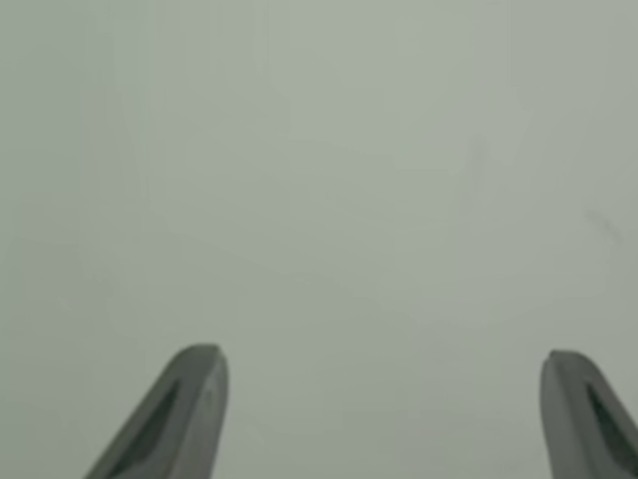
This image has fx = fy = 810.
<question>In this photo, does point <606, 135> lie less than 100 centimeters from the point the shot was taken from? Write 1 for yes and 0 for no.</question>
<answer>1</answer>
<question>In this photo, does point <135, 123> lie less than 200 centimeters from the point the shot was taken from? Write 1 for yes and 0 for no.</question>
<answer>1</answer>
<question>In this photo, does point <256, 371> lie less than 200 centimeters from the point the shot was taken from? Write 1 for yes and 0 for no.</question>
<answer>1</answer>
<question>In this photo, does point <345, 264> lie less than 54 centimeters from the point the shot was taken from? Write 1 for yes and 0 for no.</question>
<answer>0</answer>
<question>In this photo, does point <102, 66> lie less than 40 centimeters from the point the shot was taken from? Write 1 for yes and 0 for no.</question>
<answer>0</answer>
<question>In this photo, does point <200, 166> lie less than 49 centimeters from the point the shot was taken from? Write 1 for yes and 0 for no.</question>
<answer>0</answer>
